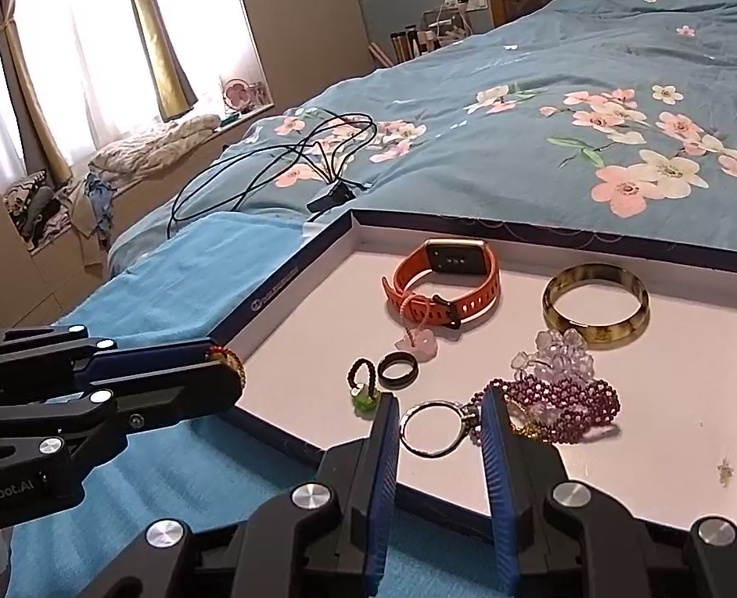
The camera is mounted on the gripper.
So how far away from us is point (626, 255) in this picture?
25.4 cm
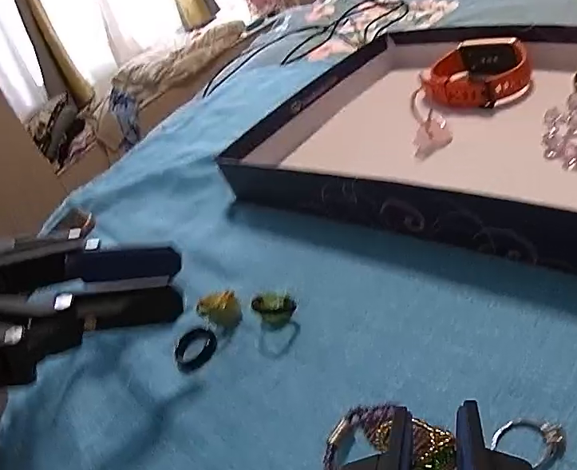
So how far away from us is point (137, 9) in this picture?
233.9 cm
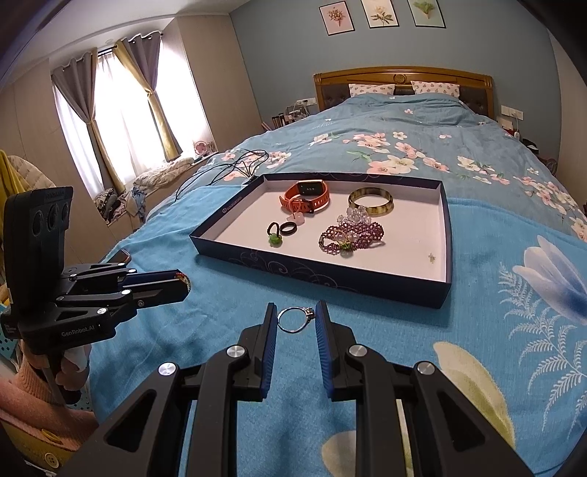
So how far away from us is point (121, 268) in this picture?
16.9 cm
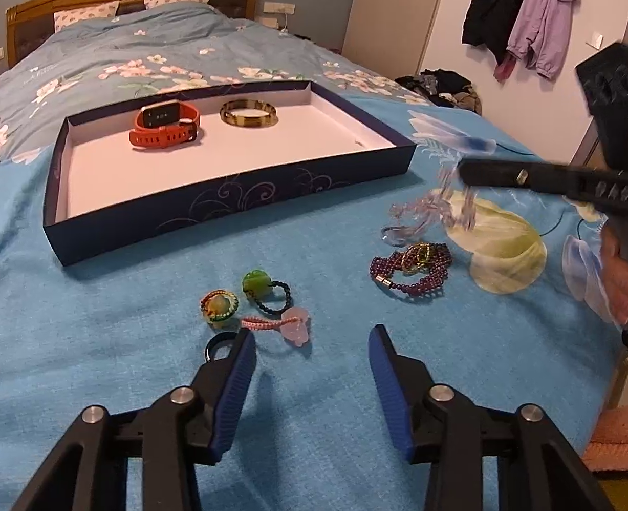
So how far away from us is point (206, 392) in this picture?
8.0 cm
